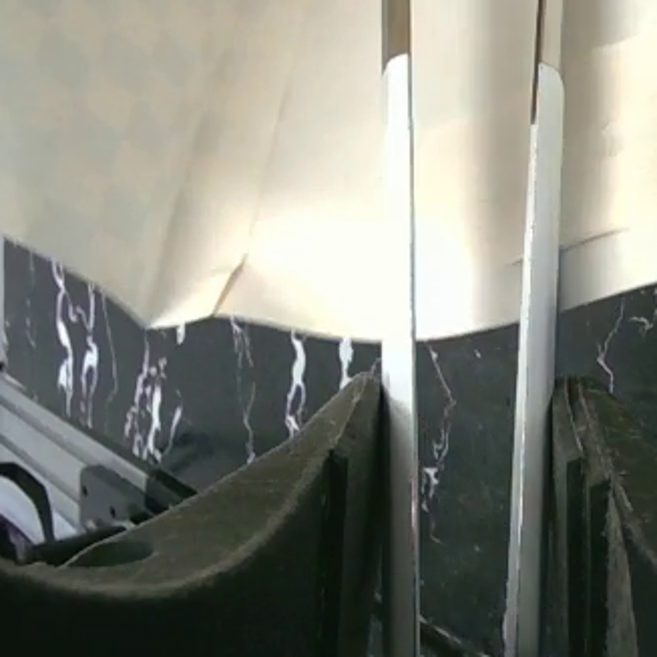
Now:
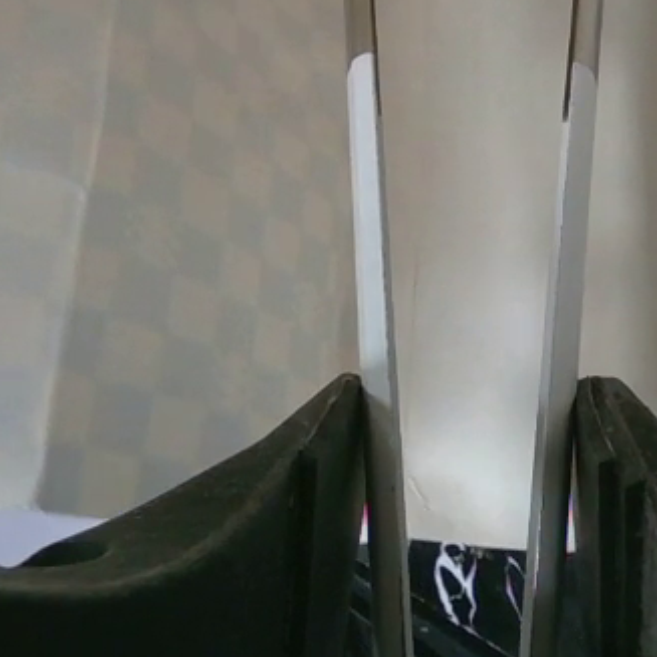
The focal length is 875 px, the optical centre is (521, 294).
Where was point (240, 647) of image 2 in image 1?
on the gripper
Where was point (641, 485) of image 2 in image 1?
on the gripper
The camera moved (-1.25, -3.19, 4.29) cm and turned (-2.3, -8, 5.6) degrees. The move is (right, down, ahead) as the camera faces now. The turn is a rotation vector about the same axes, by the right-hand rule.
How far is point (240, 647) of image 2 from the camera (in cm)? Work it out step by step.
Match in image 1: it moves with the camera, so can't triangulate
Depth: about 7.7 cm
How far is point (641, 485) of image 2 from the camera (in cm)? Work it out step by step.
Match in image 1: it moves with the camera, so can't triangulate
Depth: about 9.5 cm
